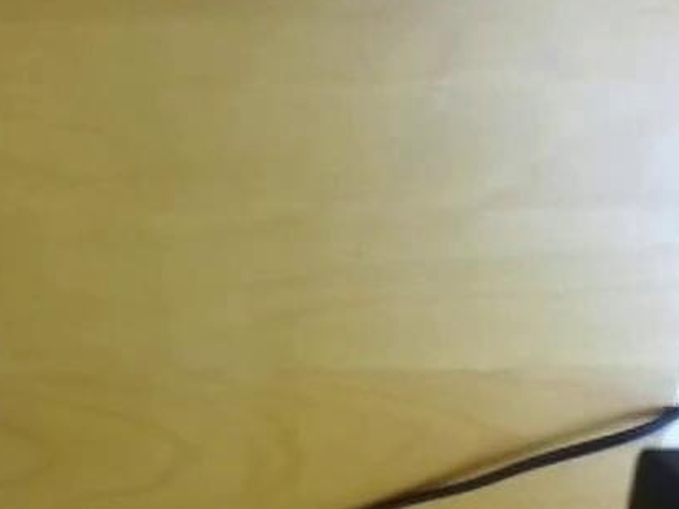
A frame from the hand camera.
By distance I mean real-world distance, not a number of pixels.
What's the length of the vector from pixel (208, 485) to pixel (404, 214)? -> 4.7 inches
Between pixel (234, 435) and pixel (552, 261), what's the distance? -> 4.7 inches
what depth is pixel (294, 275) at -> 15.8 inches
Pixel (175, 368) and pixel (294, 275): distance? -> 2.0 inches
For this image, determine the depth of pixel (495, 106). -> 15.4 inches
